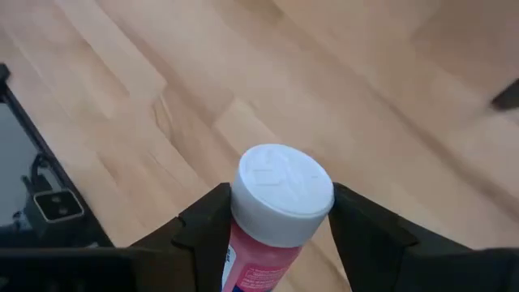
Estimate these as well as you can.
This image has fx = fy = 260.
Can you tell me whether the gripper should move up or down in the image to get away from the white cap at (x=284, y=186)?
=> down
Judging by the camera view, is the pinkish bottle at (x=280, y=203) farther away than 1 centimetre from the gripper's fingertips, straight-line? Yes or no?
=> yes
